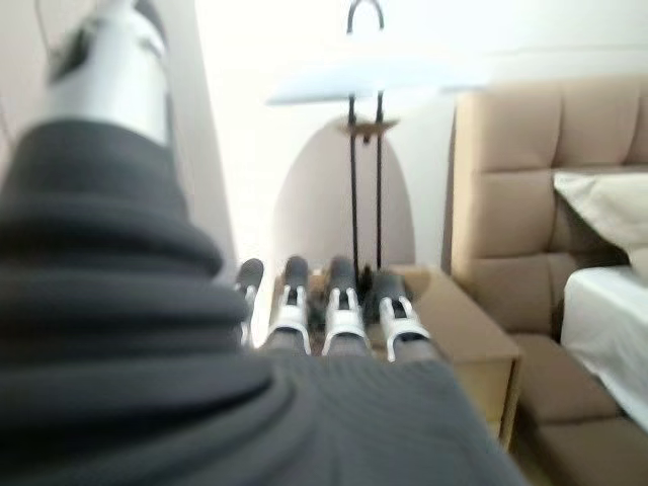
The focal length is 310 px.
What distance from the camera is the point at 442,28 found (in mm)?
714

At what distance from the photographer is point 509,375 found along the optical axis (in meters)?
0.533

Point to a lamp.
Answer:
(365, 82)
